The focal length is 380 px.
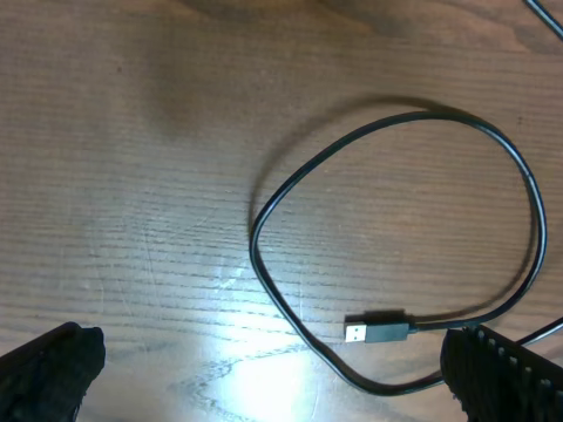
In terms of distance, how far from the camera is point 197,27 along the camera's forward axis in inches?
7.27

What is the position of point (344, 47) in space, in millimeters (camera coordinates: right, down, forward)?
(32, -84, 196)

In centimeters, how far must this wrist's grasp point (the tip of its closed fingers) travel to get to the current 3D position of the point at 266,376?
16.5

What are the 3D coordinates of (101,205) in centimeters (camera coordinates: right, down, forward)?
(-9.6, -0.3, 20.1)

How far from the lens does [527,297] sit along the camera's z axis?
25.2 centimetres

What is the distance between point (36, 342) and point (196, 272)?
0.141 meters

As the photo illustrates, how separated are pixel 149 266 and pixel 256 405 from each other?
0.117 m

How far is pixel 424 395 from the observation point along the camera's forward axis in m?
0.263

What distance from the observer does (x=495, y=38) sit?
8.05 inches

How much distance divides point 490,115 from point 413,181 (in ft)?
0.185

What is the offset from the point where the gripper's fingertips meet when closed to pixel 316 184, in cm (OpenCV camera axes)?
(2.2, -4.9, 11.8)

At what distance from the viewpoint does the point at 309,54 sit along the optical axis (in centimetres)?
19.5

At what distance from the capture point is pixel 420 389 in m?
0.260

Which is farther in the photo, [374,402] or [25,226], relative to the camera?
[374,402]

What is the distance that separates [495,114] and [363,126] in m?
0.078

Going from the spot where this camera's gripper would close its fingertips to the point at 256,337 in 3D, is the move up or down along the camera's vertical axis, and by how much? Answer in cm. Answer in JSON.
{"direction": "down", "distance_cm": 4.4}

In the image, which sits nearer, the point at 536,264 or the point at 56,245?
the point at 56,245

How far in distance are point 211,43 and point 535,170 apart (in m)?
0.200

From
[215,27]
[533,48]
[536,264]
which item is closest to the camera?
[215,27]

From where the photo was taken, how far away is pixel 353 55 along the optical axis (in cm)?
19.8

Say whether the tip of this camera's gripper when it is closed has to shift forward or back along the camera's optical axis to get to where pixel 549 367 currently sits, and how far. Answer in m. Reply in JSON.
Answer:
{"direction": "back", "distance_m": 0.024}

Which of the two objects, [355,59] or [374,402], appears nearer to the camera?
[355,59]

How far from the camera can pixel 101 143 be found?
193mm

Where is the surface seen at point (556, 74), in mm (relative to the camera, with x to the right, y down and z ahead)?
(154, -77, 214)

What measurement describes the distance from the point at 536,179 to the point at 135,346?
26.1cm

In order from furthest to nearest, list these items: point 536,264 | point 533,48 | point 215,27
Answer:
point 536,264 > point 533,48 > point 215,27

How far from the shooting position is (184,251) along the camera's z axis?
0.214 metres
